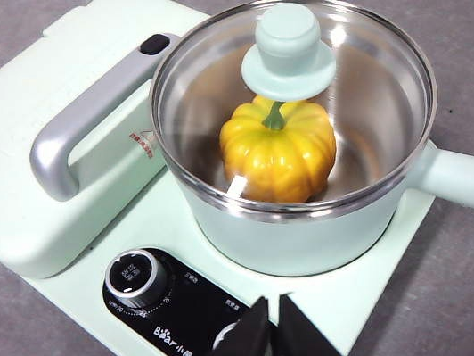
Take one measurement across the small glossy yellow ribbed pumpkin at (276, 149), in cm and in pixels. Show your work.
Real size ~ 7.8 cm
Edges: (220, 143), (334, 156)
Size in pixels = sqrt((334 - 220)**2 + (156 - 143)**2) = 115 px
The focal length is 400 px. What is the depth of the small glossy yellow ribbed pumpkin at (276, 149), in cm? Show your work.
Depth = focal length * real size / size in pixels = 400 * 7.8 / 115 = 27.1 cm
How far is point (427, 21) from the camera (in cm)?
46.2
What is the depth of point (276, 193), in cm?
26.1
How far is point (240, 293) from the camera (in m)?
0.264
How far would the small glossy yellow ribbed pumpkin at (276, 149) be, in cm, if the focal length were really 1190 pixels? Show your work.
Depth = focal length * real size / size in pixels = 1190 * 7.8 / 115 = 80.7 cm
